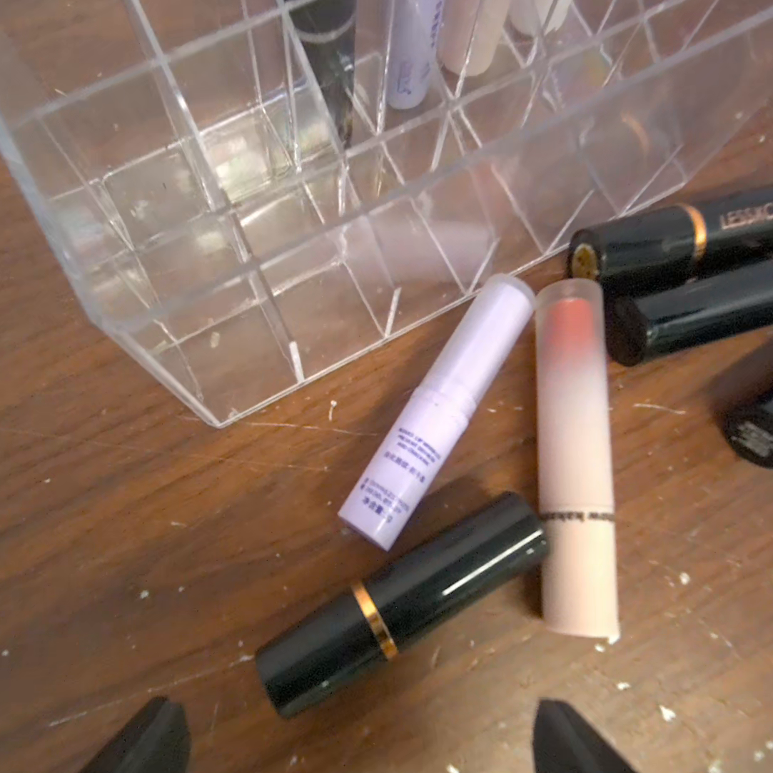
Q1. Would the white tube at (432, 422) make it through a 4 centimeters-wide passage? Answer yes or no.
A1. Yes

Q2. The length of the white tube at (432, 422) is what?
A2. 8 centimeters

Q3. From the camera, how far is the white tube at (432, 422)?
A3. 13 centimeters

